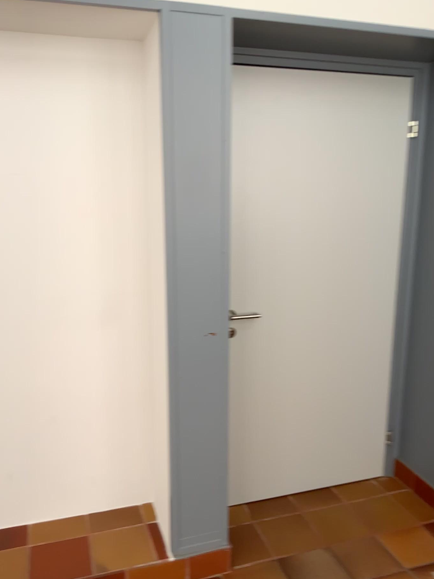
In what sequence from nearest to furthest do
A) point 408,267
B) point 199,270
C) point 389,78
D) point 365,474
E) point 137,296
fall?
point 199,270 < point 137,296 < point 389,78 < point 408,267 < point 365,474

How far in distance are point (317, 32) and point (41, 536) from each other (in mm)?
2338

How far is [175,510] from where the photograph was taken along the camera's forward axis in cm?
205

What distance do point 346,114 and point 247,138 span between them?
1.66ft

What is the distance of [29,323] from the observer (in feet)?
6.93

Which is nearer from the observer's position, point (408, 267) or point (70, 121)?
point (70, 121)

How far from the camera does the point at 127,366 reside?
90.2 inches

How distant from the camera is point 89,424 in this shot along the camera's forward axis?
2289 millimetres

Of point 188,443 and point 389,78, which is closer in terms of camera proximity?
point 188,443

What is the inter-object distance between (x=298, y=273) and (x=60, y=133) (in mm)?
1242

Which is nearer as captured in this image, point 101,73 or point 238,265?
point 101,73

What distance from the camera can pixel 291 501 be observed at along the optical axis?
8.64 feet

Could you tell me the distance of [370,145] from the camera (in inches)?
96.6

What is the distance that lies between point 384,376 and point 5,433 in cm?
192

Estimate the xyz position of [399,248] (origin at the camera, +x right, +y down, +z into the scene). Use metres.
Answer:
(0.93, -0.21, 2.61)

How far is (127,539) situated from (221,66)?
1.94 meters

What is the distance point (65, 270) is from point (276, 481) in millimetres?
1546

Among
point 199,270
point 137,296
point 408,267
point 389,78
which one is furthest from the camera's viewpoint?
point 408,267

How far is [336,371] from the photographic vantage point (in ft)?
8.75

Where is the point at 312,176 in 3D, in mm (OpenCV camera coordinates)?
(451, -531, 2395)

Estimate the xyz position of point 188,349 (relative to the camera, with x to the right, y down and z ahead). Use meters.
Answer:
(-0.11, 0.23, 1.94)

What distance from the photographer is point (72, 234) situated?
2.10 m

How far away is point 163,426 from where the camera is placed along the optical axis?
80.1 inches
